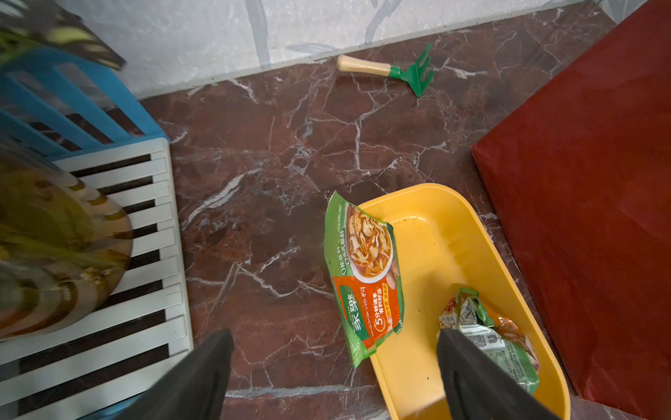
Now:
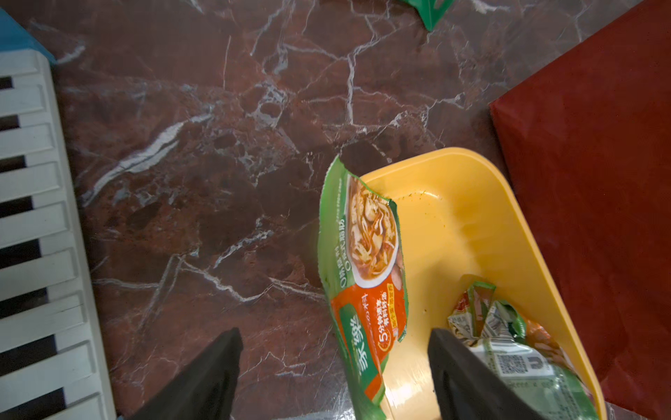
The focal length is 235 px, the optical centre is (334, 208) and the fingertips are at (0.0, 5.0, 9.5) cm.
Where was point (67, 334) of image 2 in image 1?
[172, 309]
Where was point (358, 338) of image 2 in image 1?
[353, 309]
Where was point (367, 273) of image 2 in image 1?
[365, 272]
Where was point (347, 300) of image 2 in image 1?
[346, 283]
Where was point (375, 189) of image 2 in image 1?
[373, 215]
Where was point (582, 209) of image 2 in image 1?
[543, 227]
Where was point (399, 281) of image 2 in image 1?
[393, 283]
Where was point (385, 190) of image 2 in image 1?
[384, 216]
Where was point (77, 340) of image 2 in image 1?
[177, 314]
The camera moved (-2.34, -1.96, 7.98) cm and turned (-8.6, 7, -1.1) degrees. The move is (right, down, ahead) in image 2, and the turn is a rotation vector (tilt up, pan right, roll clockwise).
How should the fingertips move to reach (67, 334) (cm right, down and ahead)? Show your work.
In image 1: (172, 309)
Lens distortion: small
Corrected for the turn = (172, 309) rotated by (8.6, -7, 1.1) degrees = (134, 274)
Parallax in x = 134 - 67 = 67 px
Pixels from centre = 134 - 334 = -200 px
Depth = (focal length · move right - pixels from centre · move ahead) / parallax = (235 · (-2.34) - (-200) · 7.98) / 67 = (-549.9 - (-1596)) / 67 = 1046.1 / 67 = 15.6 cm
Right of the camera ≈ -17.8 cm
Down from the camera ≈ 7.8 cm
Offset = (right, down, depth) - fingertips = (-17.8, 7.8, 15.6) - (0.0, 5.0, 9.5) = (-17.8, 2.8, 6.1) cm
If I closed now, would that point be between the fingertips? no
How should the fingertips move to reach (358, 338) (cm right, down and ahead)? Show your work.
In image 1: (353, 309)
Lens distortion: small
Corrected for the turn = (353, 309) rotated by (8.6, -7, 1.1) degrees = (322, 269)
Parallax in y = 269 - 338 = -69 px
Pixels from centre = 269 - 208 = 61 px
Depth = (focal length · move down - pixels from centre · move ahead) / parallax = (235 · (-1.96) - 61 · 7.98) / (-69) = (-460.6 - 486.78) / (-69) = -947.38 / (-69) = 13.7 cm
Right of the camera ≈ 1.4 cm
Down from the camera ≈ 7.1 cm
Offset = (right, down, depth) - fingertips = (1.4, 7.1, 13.7) - (0.0, 5.0, 9.5) = (1.4, 2.1, 4.2) cm
If I closed now, would that point be between the fingertips? no
